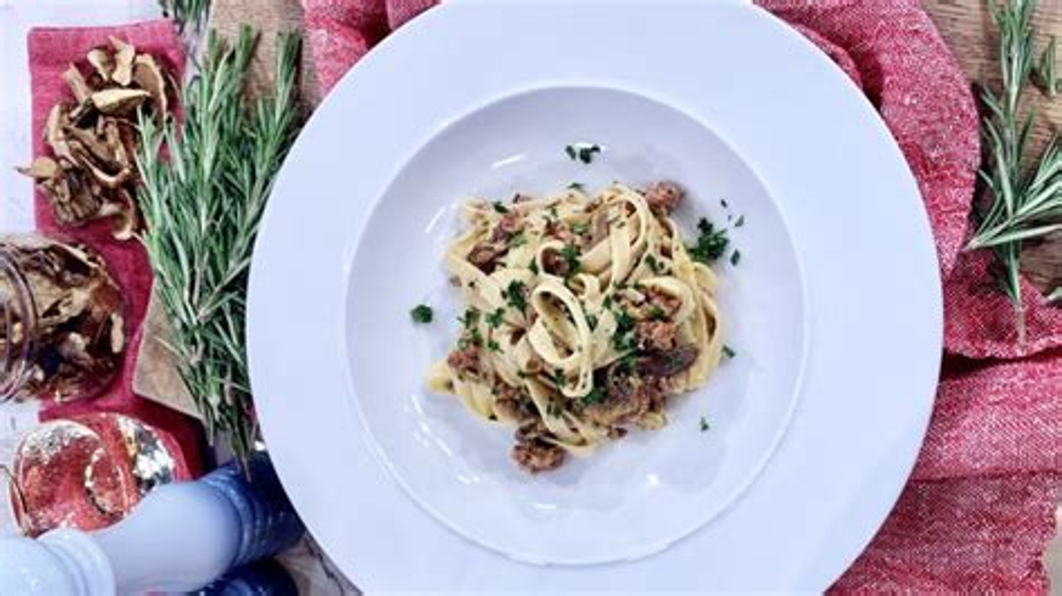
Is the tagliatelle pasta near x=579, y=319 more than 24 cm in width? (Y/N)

N

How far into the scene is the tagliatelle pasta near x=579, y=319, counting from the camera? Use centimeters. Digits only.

78.0

